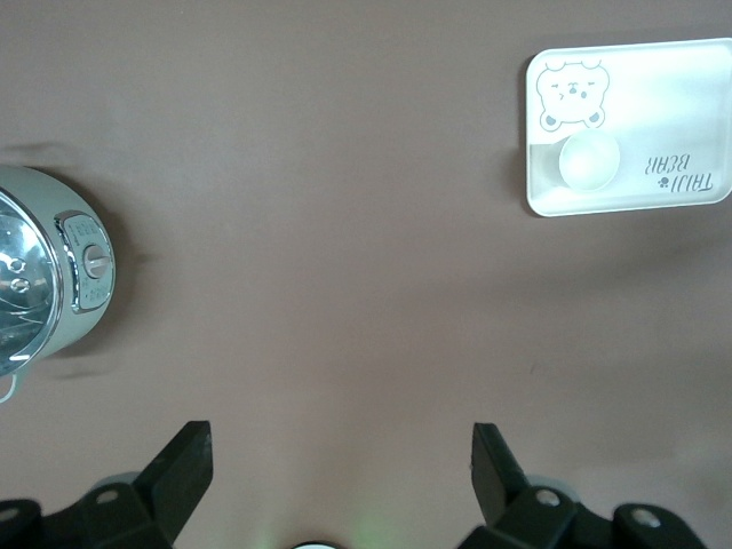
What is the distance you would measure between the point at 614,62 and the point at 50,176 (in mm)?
775

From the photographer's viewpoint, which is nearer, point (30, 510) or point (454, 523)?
point (30, 510)

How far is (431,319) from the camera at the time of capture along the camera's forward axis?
2.158 feet

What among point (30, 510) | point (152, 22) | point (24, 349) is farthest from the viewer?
point (152, 22)

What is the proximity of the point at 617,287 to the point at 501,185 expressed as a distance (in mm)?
241

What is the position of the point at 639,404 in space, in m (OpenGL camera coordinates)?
(0.436, -0.201, -0.709)

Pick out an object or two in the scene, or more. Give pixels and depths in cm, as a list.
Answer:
- tray (675, 86): 61.1 cm

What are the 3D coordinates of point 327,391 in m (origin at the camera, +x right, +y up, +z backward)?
(-0.063, -0.170, -0.670)

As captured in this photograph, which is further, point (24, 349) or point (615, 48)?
point (615, 48)

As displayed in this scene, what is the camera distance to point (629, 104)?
612 mm

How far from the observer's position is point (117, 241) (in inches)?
23.88

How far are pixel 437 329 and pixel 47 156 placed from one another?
1.911 feet

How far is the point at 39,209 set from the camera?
48.2 centimetres

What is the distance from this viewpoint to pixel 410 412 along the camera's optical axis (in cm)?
68.5

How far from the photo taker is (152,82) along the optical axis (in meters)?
0.568

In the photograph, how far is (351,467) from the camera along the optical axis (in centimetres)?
69.8

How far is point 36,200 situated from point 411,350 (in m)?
0.506

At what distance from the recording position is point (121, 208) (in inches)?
23.55
